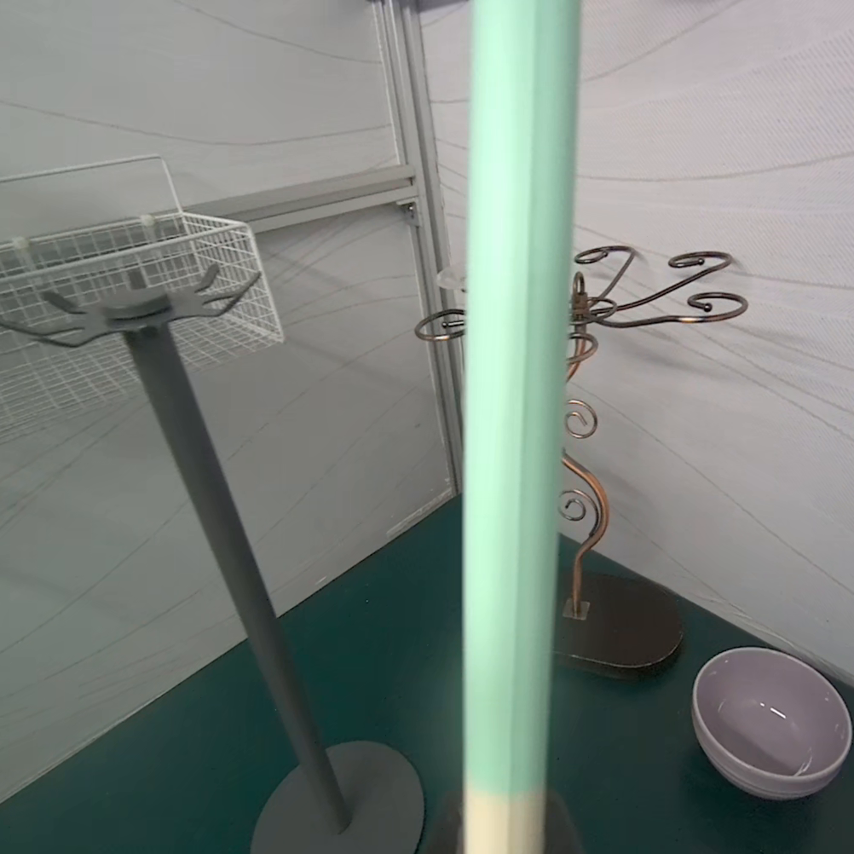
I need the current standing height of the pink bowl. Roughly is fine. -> It's 65 millimeters tall.
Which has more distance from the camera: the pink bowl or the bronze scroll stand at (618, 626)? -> That would be the bronze scroll stand.
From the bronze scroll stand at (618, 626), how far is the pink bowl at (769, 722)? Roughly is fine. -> It's about 165 millimeters.
